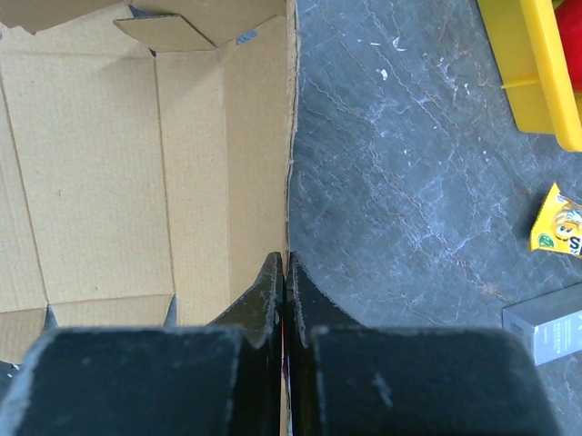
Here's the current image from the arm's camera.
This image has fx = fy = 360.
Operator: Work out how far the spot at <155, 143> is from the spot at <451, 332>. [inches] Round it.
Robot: 10in
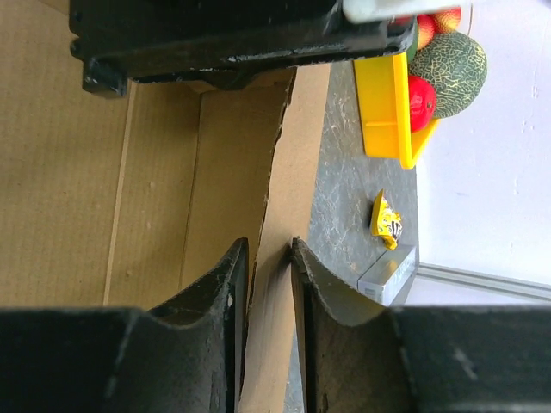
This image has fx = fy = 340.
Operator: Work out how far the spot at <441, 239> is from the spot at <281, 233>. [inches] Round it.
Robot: 29in
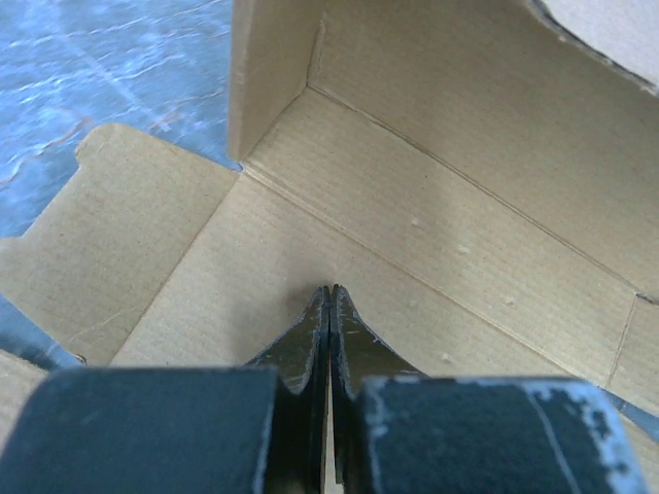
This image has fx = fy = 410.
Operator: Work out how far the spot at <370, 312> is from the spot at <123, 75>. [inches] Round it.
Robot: 5in
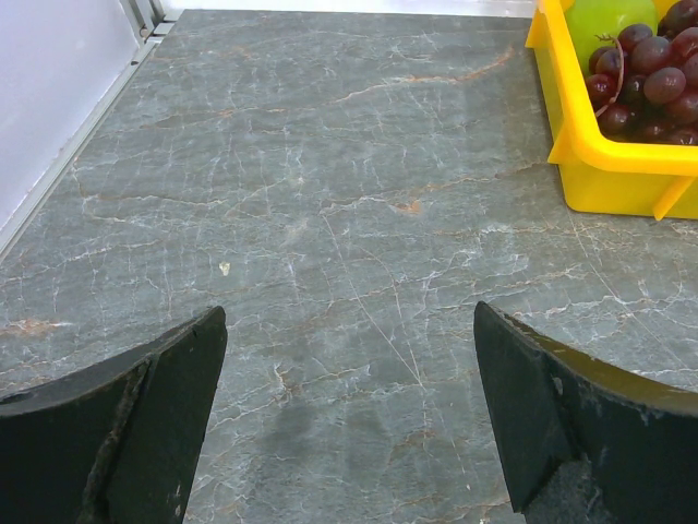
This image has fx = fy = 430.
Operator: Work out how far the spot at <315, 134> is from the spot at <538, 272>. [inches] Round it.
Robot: 8in
